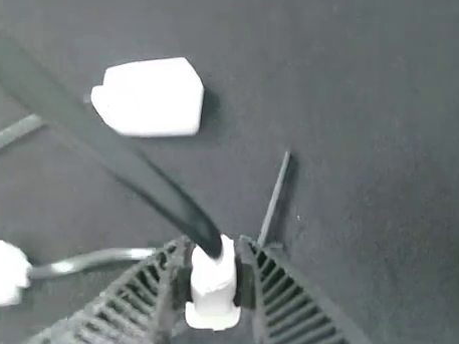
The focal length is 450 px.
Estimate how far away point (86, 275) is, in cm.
22.7
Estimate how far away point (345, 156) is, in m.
0.218
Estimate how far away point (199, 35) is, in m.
0.255
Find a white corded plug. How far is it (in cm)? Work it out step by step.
Position in the image: (211, 310)
Endpoints: (191, 285), (236, 281)
Size in pixels = √((236 - 191)² + (285 - 281)²) = 45 px
True size ≈ 1.2 cm
Depth = focal length · true size / size in pixels = 450 · 1.2 / 45 = 12.0 cm
